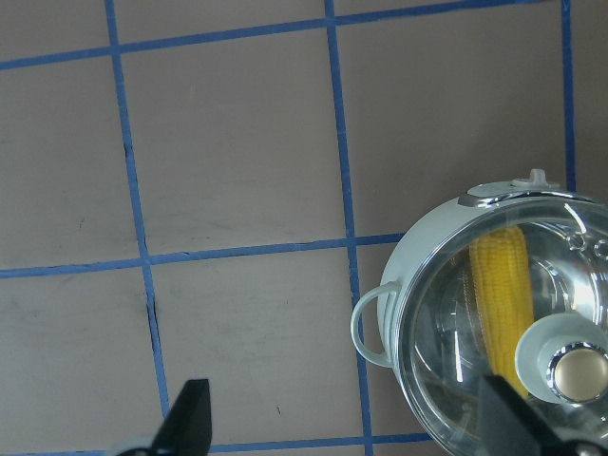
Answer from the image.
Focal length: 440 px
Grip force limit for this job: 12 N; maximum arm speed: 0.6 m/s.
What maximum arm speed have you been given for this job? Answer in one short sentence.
My maximum arm speed is 0.6 m/s.
Please report the distance between the lens and pixel x=492, y=137. Reply in plain English.
Estimated at 19 inches.
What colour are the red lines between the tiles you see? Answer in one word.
Blue
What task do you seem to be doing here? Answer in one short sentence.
I seem to be handling a covered pot with a yellow item inside, perhaps to take off or put on its lid.
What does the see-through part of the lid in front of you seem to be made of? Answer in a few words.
Clear glass
